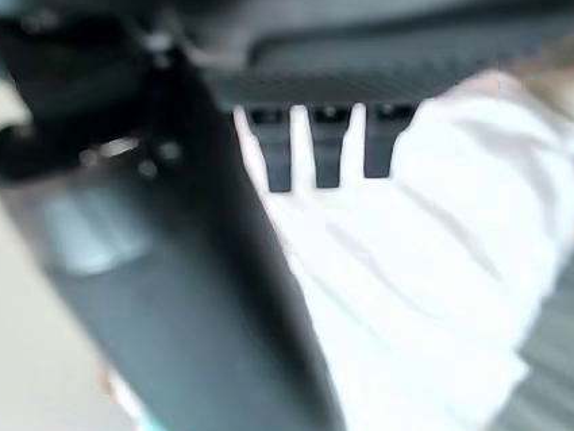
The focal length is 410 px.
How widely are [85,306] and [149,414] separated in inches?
1.10

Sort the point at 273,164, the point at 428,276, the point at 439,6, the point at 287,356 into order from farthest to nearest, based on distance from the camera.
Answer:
the point at 428,276 > the point at 273,164 > the point at 287,356 > the point at 439,6

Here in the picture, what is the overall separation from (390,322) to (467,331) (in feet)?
0.25

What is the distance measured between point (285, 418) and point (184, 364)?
0.077 feet

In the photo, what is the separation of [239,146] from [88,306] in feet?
0.10

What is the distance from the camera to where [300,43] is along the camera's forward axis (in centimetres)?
5.5

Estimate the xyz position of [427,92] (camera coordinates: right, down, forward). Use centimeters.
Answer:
(2.5, -2.2, 7.0)

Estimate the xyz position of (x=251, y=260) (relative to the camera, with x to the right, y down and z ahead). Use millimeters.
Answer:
(-5, 7, 64)

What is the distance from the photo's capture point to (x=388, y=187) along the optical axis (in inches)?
15.34

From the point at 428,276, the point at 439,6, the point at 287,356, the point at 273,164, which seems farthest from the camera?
the point at 428,276

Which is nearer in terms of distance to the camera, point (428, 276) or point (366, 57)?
point (366, 57)

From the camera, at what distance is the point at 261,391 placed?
0.07 metres

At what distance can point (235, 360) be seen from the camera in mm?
68

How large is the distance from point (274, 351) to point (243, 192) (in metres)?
0.03

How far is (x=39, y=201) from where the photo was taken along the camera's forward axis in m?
0.05

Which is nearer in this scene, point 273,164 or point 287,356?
point 287,356

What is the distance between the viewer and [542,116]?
36.3 cm

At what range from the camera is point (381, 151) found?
167 mm

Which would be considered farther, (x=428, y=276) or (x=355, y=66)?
(x=428, y=276)

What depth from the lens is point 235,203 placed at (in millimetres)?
61

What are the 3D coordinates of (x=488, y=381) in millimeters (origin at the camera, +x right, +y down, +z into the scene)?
(207, 171, 408)

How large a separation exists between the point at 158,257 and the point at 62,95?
0.02m

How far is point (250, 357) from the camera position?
6.9 cm
